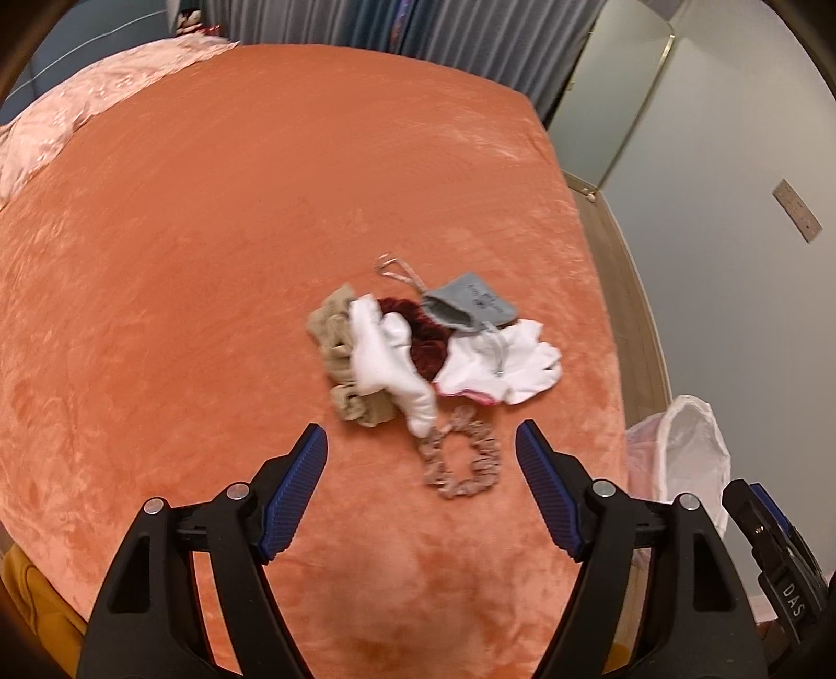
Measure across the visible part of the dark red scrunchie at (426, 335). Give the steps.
Actual size ≈ 7.0 cm
Opposite edges: (402, 299), (442, 366)
Size in pixels = √((442 − 402)² + (366 − 299)²) = 78 px
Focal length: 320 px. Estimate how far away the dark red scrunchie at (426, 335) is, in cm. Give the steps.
Depth = focal length × actual size / size in pixels = 320 × 7.0 / 78 = 28.7 cm
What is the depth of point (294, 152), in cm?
42.0
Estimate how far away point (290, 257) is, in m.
0.316
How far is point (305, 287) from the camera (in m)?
0.302
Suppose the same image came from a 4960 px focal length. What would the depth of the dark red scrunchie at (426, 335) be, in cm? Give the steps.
Depth = focal length × actual size / size in pixels = 4960 × 7.0 / 78 = 445.1 cm
